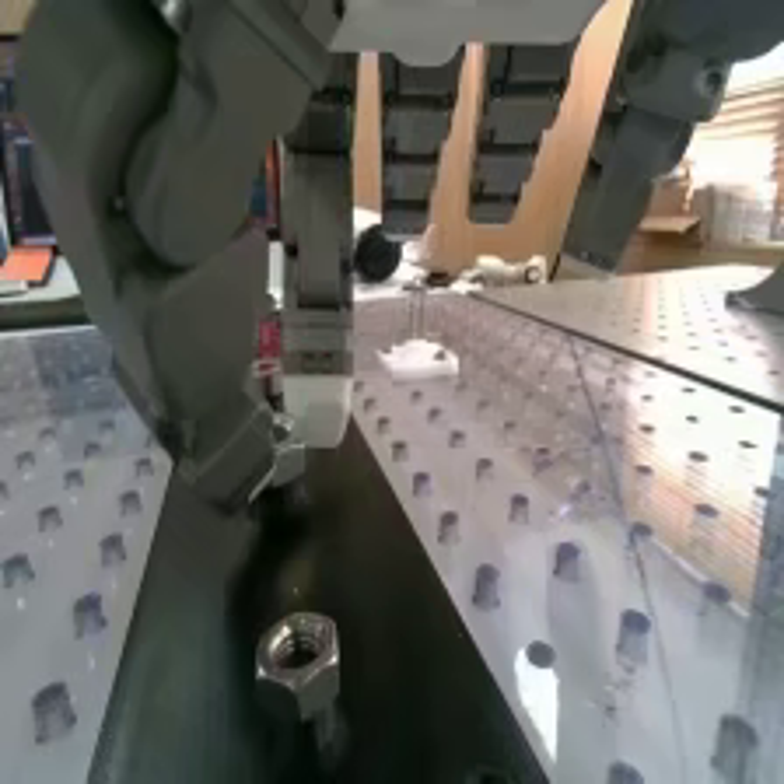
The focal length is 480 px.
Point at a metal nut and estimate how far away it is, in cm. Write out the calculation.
Pixel: (299, 656)
Opposite edges: (257, 666), (337, 666)
Apparent size = 337 - 257 = 80 px
True size ≈ 1.2 cm
Distance = focal length · true size / apparent size = 480 · 1.2 / 80 = 7.2 cm
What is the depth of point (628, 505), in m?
0.150
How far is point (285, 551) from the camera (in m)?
0.121
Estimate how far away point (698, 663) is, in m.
0.099
